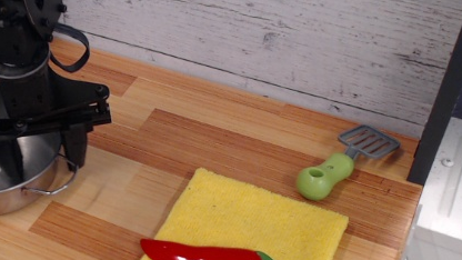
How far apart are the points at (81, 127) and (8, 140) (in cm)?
4.9
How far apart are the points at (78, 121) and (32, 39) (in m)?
0.076
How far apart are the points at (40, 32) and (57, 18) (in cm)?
2.5
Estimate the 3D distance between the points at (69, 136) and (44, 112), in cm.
2.6
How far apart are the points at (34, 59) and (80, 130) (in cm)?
6.8
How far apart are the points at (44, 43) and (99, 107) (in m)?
0.064
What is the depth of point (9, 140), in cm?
44.5
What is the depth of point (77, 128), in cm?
44.1
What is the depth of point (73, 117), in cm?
44.3
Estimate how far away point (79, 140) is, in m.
0.451
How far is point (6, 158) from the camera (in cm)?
45.4
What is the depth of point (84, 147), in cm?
45.9
